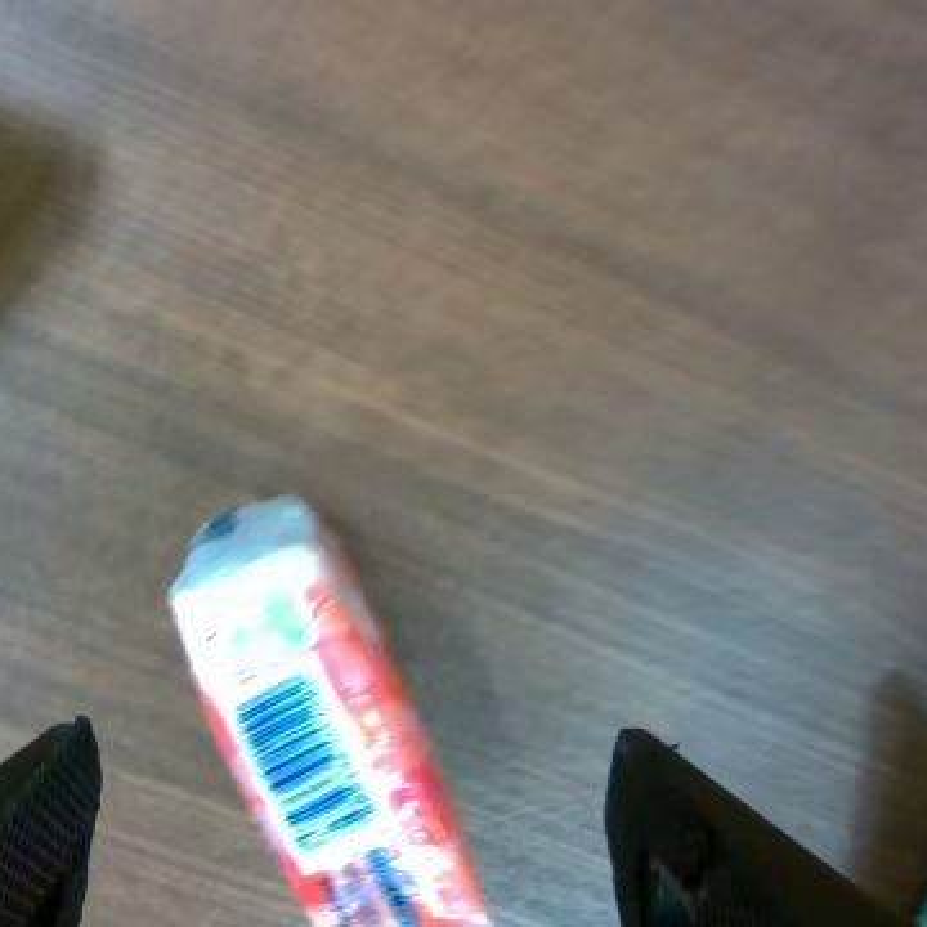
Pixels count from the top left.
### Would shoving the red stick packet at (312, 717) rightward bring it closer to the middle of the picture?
yes

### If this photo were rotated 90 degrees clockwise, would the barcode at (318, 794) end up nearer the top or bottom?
top

